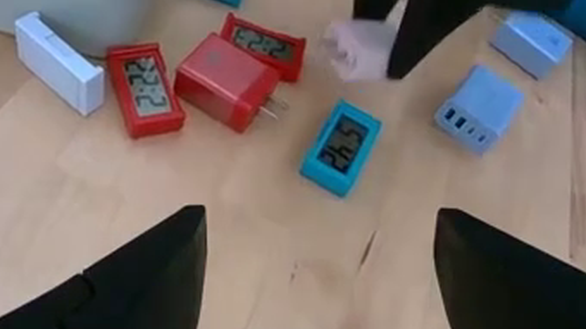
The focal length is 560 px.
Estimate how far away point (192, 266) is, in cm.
9.1
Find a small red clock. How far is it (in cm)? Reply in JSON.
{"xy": [268, 43], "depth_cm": 41.1}
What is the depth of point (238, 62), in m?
0.372
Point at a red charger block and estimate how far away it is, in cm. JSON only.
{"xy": [224, 81], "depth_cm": 35.9}
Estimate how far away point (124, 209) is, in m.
0.321
